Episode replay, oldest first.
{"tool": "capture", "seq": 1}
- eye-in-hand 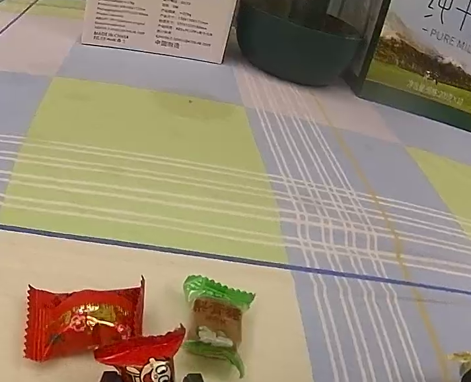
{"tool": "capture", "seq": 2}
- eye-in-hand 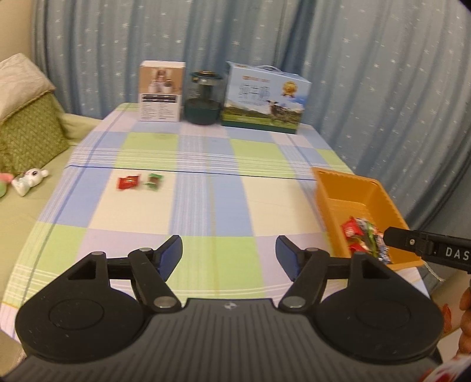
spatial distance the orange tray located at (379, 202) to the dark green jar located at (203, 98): 60 cm
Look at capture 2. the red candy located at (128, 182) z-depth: 41 cm
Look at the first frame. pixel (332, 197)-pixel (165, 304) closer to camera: pixel (165, 304)
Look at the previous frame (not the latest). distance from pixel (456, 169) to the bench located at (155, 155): 28 cm
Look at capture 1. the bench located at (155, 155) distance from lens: 30 cm
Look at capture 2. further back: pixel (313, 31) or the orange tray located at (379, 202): pixel (313, 31)
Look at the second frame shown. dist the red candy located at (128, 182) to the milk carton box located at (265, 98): 50 cm
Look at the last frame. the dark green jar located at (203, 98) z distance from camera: 66 cm
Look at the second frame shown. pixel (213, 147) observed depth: 59 cm
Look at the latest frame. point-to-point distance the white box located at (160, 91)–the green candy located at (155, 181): 34 cm
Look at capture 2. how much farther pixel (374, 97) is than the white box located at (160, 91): 17 cm
